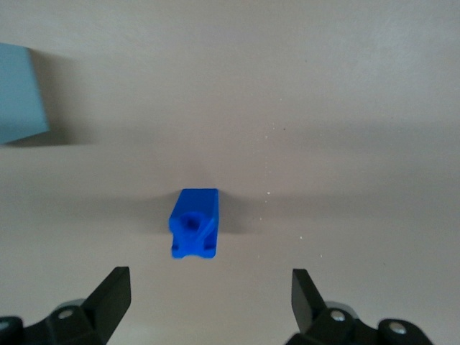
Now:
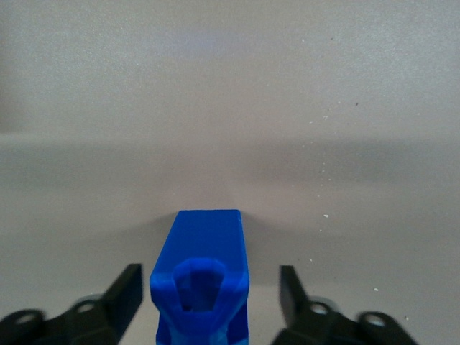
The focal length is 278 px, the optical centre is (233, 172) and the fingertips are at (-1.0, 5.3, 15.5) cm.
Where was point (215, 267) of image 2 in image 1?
[199, 216]
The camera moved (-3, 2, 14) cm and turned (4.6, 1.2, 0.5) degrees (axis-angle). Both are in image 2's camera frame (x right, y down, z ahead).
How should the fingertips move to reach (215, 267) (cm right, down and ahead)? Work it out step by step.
Match in image 1: (199, 216)
Lens distortion: small, but the shift is too small to rely on once the turn is undone
Depth ~ 13.5 cm
Right of the camera = (x - centre x) * depth / focal length = (215 - 233) * 13.5 / 278 = -0.9 cm
Down from the camera = (y - centre y) * depth / focal length = (267 - 172) * 13.5 / 278 = 4.6 cm
From the fingertips = (right, down, depth) - fingertips = (-0.9, 4.6, 13.5) - (-1.0, 5.3, 15.5) = (0.1, -0.7, -2.0) cm
Between the fingers? yes
